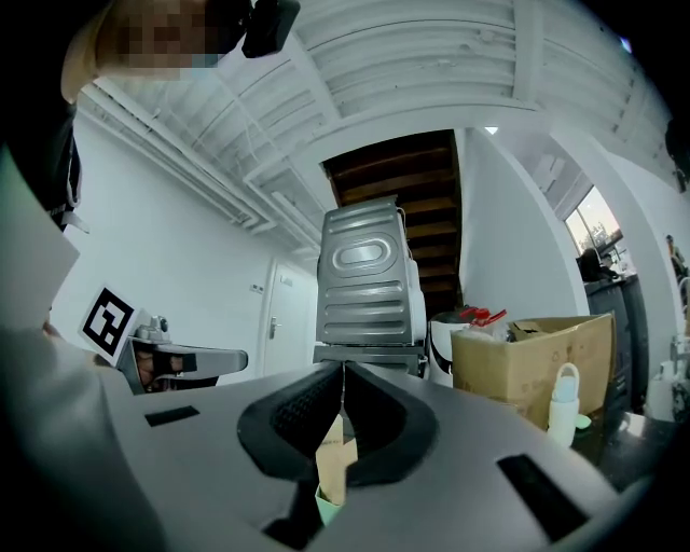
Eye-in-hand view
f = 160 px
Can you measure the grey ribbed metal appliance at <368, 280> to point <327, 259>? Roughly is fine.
1 foot
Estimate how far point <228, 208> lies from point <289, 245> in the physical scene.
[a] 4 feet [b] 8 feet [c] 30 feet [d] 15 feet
[a]
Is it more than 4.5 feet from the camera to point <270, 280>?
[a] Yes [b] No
[a]
